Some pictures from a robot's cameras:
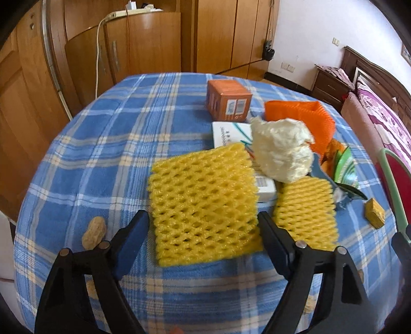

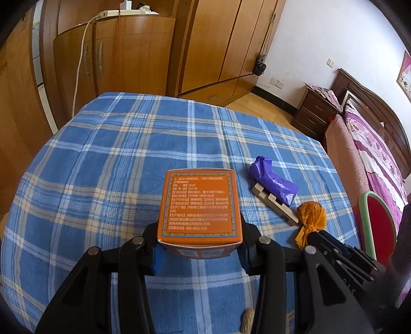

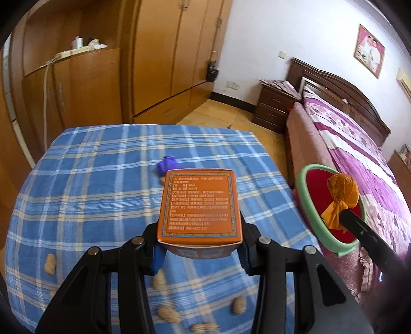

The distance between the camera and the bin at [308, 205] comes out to 246 mm.
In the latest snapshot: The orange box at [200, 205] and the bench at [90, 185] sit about 241 mm from each other.
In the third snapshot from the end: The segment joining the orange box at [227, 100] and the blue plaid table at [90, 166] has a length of 175 mm.
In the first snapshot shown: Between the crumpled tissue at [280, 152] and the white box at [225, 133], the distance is 64 mm.
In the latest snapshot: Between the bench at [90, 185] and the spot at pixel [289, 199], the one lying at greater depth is the spot at pixel [289, 199].
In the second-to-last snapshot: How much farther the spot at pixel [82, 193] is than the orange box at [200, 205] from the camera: 54 mm.
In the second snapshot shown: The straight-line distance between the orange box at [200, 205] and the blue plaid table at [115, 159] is 148 mm.
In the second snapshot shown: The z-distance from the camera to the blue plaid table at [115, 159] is 177 mm.
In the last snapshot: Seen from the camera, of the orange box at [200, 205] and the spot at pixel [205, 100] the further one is the spot at pixel [205, 100].
